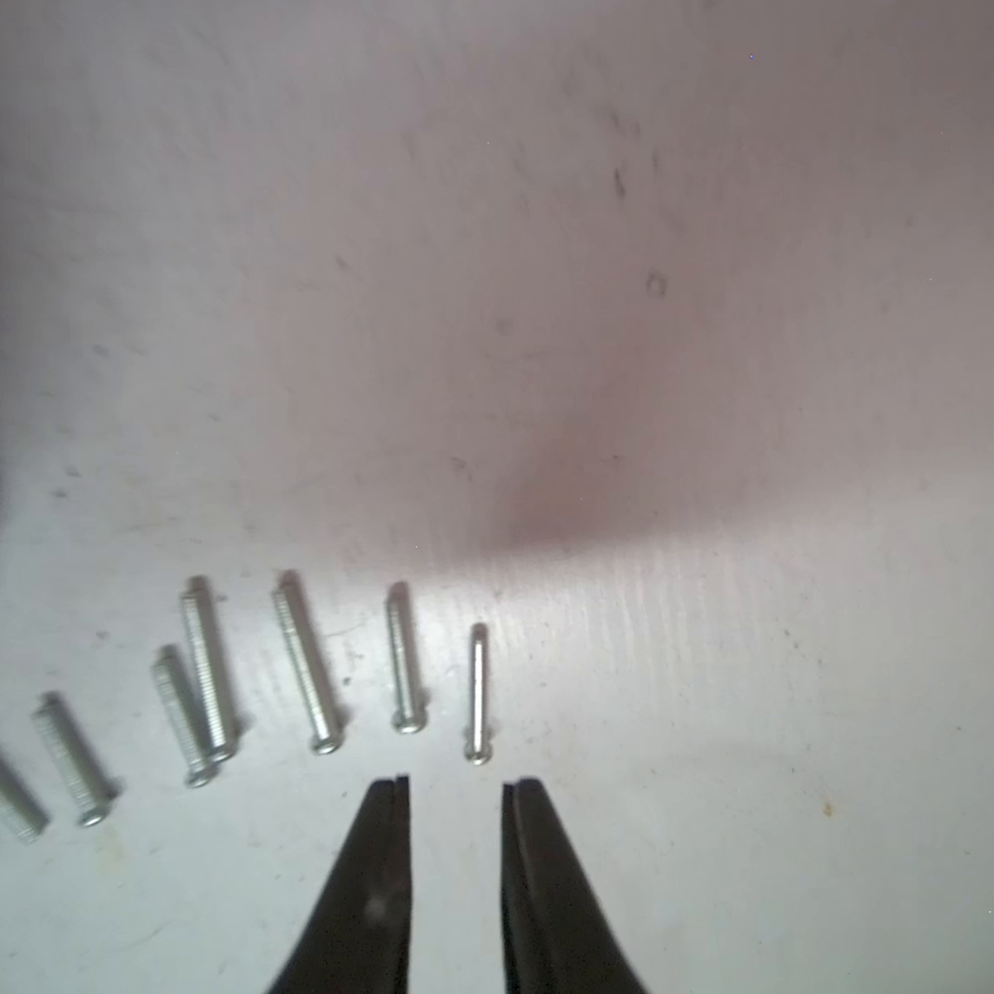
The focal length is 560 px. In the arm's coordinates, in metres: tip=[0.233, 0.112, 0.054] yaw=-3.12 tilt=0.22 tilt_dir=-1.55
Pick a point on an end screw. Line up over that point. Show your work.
End screw: at (478, 688)
Where the gripper would land: (478, 645)
Error right in the picture ~ 0.000 m
Error up in the picture ~ -0.012 m
Picture right, in the arm's axes = (cos(yaw), sin(yaw)) = (cos(-3.12), sin(-3.12)) = (-1.000, -0.022)
Picture up, in the arm's axes = (-sin(yaw), cos(yaw)) = (0.022, -1.000)
Move = error right * picture right + error up * picture up = 0.000 * (-1.000, -0.022) + (-0.012) * (0.022, -1.000) = (0.000, 0.012) m
Target = tip + move = (0.233, 0.112) + (0.000, 0.012) = (0.233, 0.124) m
Distance to move = sqrt(0.000**2 + 0.012**2) = 0.012 m
Lined up before the move (within 0.02 m)? 0.012 < 0.02, so yes
